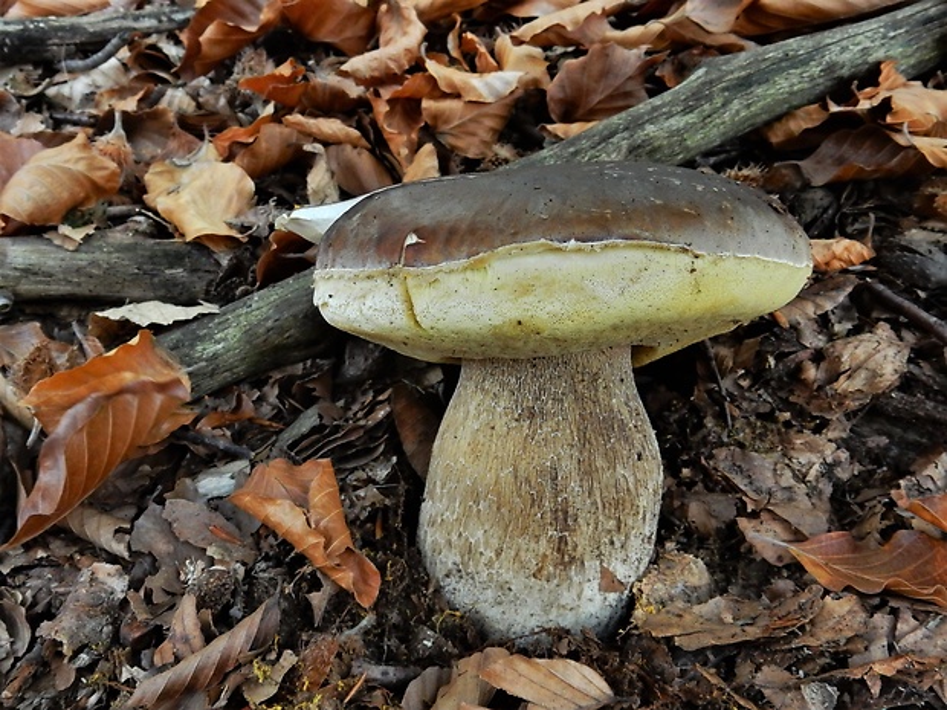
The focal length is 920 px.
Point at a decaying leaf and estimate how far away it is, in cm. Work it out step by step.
Pixel: (729, 619)
Edges: (640, 628), (819, 608)
Size in the image = √((819 − 640)² + (628 − 608)²) = 180 px
Physical size ≈ 5.8 cm
Distance from the camera = focal length × physical size / size in the image = 920 × 5.8 / 180 = 29.6 cm
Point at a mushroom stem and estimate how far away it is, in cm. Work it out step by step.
Pixel: (541, 493)
Edges: (517, 634), (568, 356)
Size in the image = √((568 − 517)² + (634 − 356)²) = 283 px
Physical size ≈ 9.5 cm
Distance from the camera = focal length × physical size / size in the image = 920 × 9.5 / 283 = 30.9 cm
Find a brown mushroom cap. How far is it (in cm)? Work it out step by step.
Pixel: (558, 263)
Edges: (319, 272), (805, 249)
Size in the image = √((805 − 319)² + (272 − 249)²) = 487 px
Physical size ≈ 13.0 cm
Distance from the camera = focal length × physical size / size in the image = 920 × 13.0 / 487 = 24.6 cm
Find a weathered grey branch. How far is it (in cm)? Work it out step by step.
Pixel: (251, 336)
Edges: (180, 362), (316, 310)
Size in the image = √((316 − 180)² + (362 − 310)²) = 146 px
Physical size ≈ 5.7 cm
Distance from the camera = focal length × physical size / size in the image = 920 × 5.7 / 146 = 35.9 cm
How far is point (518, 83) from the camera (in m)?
0.41
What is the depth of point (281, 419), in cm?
36.6
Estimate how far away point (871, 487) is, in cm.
34.6
